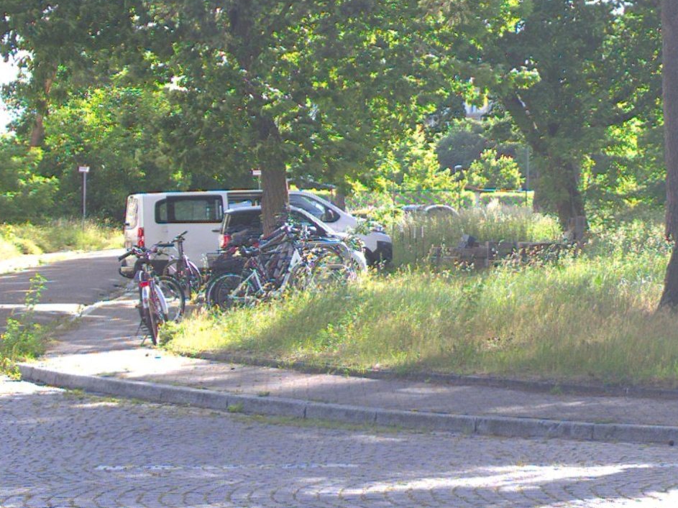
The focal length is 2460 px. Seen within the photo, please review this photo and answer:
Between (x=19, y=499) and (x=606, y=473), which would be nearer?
(x=19, y=499)

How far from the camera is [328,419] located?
18286 mm

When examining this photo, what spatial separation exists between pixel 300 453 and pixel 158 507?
3029 millimetres

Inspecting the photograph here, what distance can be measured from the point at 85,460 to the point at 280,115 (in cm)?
2431

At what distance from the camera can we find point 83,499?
1242 cm

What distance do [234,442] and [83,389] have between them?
5.25 metres

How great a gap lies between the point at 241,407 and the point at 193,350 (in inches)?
205

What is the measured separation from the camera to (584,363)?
19628 mm

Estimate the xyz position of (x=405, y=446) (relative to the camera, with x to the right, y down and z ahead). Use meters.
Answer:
(0.42, 1.21, 15.65)

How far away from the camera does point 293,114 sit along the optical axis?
3717 cm

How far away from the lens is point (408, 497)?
12404mm

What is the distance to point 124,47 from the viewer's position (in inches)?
1483

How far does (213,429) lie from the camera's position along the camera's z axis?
16.9 metres

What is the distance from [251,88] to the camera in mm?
38198

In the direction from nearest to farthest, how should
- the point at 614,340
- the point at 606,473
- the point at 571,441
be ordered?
the point at 606,473, the point at 571,441, the point at 614,340

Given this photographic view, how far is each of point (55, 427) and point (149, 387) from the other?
12.2 ft

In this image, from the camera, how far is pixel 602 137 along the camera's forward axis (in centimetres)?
5738

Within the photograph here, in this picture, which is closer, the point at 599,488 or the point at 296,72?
the point at 599,488

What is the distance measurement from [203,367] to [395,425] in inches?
194

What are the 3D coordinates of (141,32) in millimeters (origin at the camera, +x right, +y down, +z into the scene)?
(-3009, -3356, 37579)

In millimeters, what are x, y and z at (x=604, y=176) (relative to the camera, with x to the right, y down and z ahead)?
(6322, -1832, 58644)

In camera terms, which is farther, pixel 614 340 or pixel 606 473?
pixel 614 340

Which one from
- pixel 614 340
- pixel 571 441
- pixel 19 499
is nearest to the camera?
pixel 19 499
